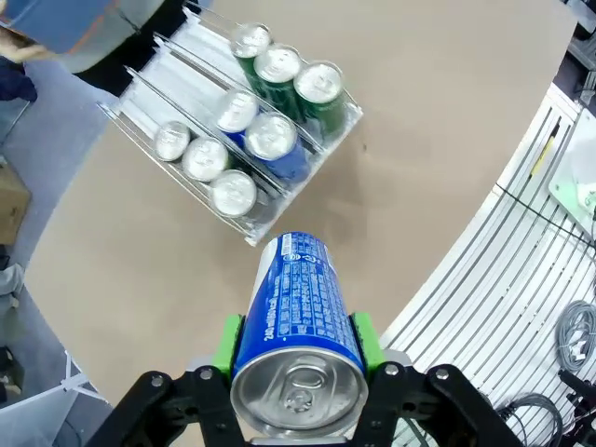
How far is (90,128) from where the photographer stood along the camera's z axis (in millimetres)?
1582

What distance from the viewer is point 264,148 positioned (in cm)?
33.7

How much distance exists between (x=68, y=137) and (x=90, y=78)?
1329 millimetres

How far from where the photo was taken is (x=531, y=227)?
0.54m

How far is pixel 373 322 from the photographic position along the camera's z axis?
1.455 ft

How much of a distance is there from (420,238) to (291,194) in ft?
0.63

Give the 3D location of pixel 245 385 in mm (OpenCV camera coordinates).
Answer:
(-18, 54, 103)

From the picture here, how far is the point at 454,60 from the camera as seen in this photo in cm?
45.4

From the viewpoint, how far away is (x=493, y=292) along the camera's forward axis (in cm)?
54.6

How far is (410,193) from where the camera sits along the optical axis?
0.45 m

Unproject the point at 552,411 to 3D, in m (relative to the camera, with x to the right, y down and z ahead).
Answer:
(0.533, 0.391, 0.477)

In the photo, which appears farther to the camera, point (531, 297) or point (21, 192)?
point (21, 192)

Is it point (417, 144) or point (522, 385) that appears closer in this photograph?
point (417, 144)

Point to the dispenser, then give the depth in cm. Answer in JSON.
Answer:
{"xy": [172, 78], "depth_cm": 51.5}

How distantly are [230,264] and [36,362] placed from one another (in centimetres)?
205.8

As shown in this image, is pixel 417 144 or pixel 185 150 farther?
pixel 417 144

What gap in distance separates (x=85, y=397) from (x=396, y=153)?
2.01 meters

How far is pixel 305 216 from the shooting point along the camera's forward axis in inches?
18.47
